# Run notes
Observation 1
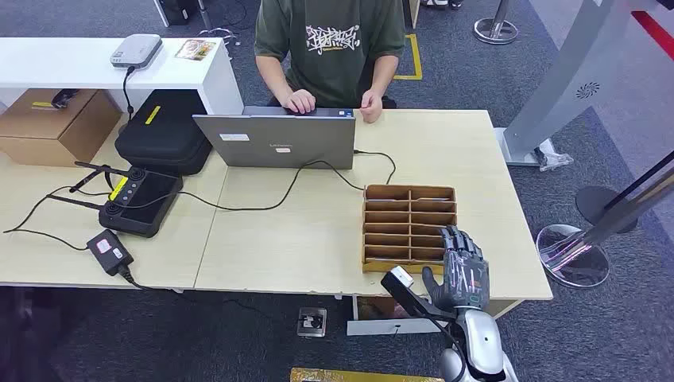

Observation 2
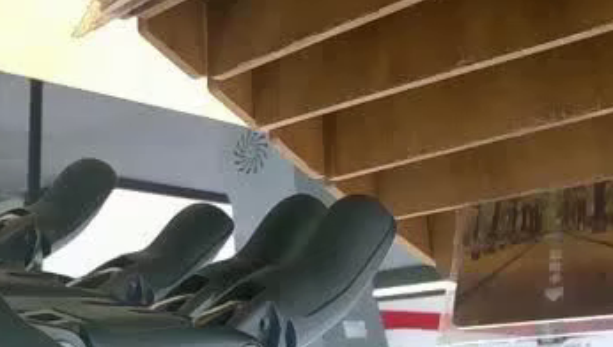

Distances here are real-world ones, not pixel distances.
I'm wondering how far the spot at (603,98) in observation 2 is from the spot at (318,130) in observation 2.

8.2 centimetres.

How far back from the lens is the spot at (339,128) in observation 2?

23.2 centimetres.

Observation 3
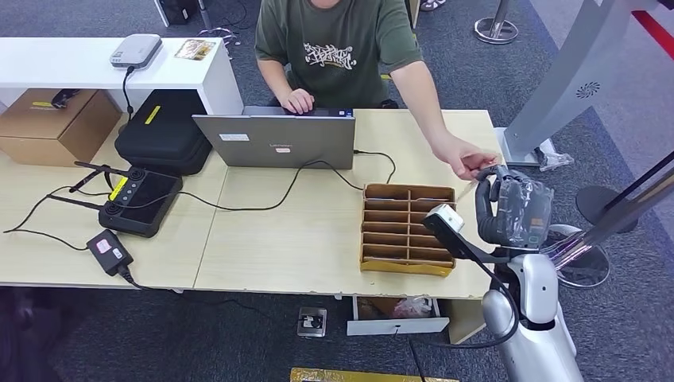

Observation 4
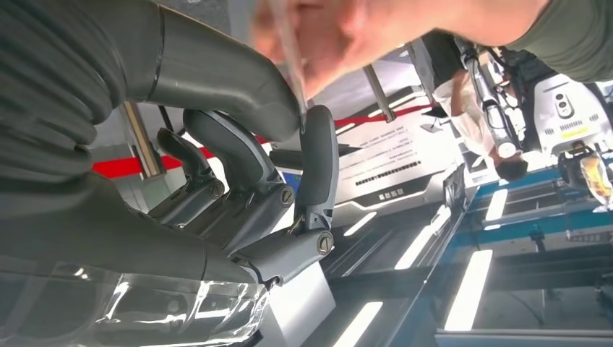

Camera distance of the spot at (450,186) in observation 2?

23.1 centimetres.

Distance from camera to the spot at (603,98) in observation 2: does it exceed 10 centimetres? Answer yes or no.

Yes.

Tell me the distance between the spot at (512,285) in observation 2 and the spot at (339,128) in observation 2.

6.5 centimetres.

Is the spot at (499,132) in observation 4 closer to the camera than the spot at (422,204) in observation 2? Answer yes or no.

No.

